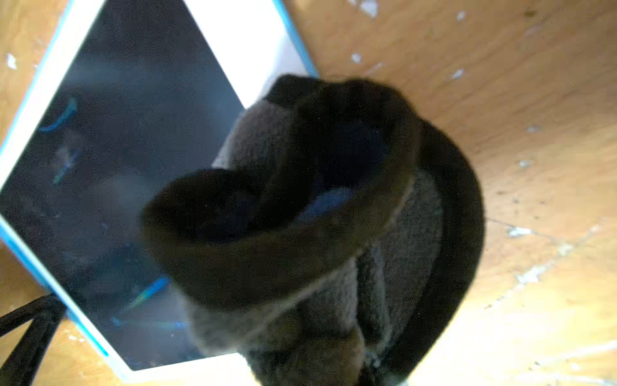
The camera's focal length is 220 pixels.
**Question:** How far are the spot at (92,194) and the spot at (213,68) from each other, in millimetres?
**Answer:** 99 mm

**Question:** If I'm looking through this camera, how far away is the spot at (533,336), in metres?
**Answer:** 0.081 m

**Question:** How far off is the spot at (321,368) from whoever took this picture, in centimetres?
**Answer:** 5.4 cm

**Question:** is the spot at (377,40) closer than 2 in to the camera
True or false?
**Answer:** False

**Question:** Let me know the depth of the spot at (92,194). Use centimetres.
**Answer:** 11.5 cm

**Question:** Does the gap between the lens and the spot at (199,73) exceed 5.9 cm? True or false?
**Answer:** True

